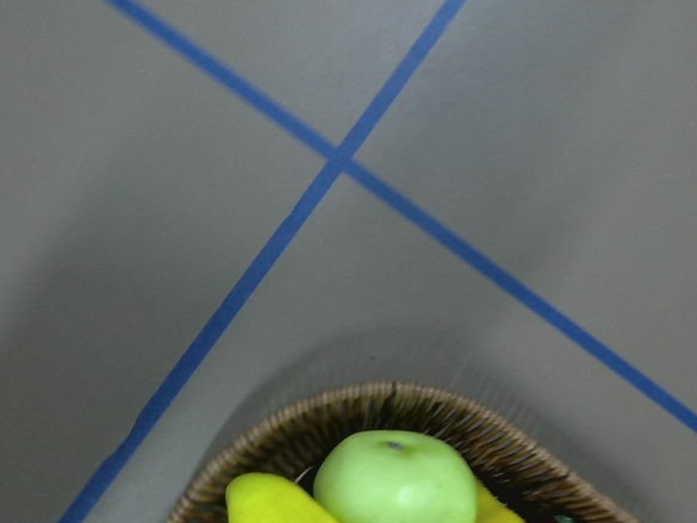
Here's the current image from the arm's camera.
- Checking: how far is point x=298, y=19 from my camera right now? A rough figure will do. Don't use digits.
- thirty-one centimetres
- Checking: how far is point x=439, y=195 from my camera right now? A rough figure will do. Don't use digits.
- thirty-two centimetres
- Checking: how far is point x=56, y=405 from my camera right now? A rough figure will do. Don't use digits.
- twenty-eight centimetres
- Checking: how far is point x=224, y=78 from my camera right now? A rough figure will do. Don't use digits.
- thirty centimetres
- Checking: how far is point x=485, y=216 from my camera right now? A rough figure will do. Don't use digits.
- thirty-two centimetres
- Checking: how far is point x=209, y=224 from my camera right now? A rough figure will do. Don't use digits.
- thirty centimetres
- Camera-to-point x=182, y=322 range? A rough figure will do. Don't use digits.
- twenty-nine centimetres
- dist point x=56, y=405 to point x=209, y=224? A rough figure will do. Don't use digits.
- twelve centimetres
